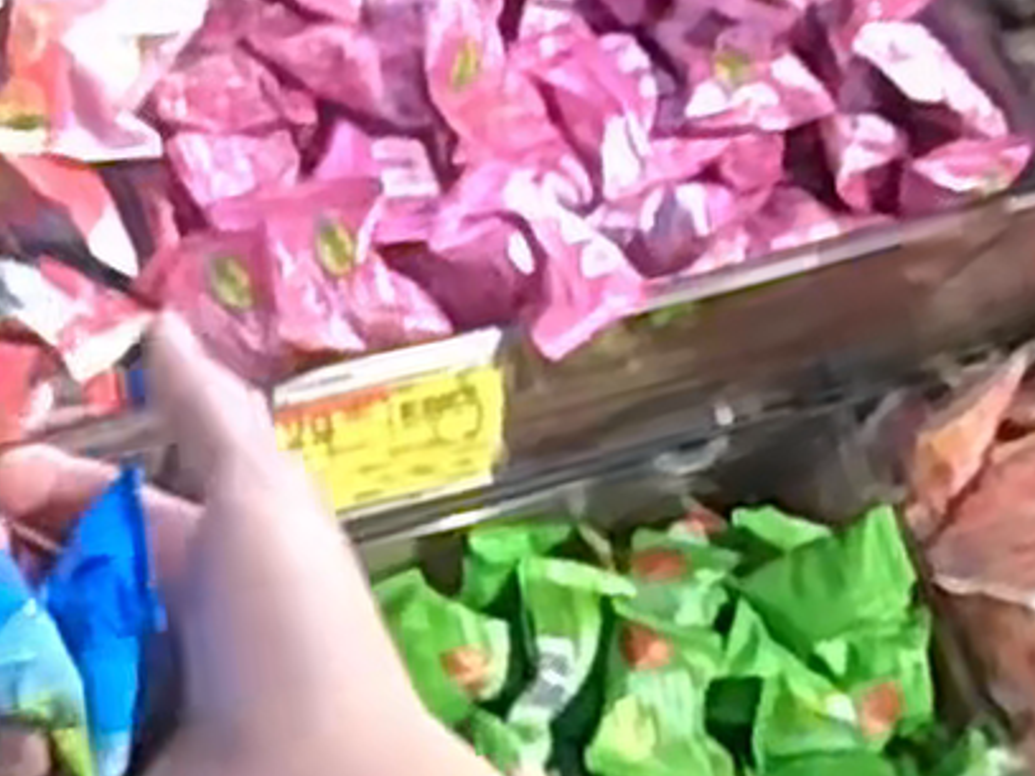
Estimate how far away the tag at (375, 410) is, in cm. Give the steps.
Opposite edges: (278, 433), (506, 381)
Real size ≈ 6.7 cm
Size in the image = √((506 − 278)² + (433 − 381)²) = 234 px
Focal length ≈ 2000 px
Depth = focal length × real size ÷ size in the image = 2000 × 6.7 ÷ 234 = 57.3 cm
